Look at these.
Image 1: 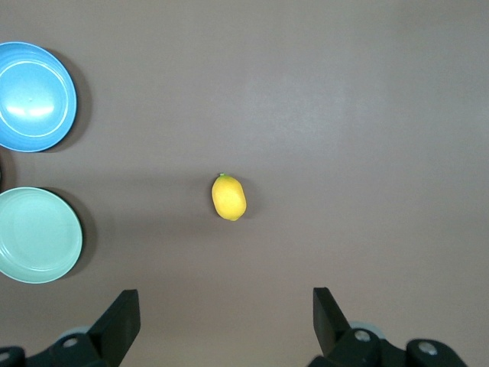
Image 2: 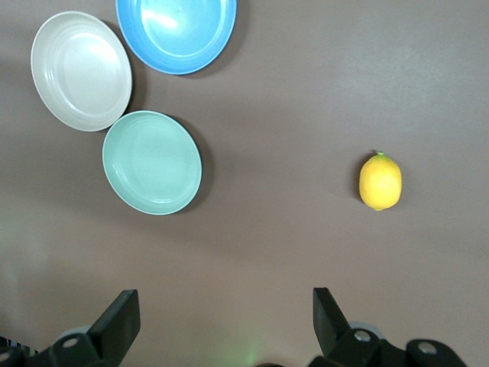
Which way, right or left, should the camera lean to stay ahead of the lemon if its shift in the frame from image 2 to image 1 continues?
Left
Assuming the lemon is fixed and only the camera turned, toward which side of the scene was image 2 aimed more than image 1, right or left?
Left
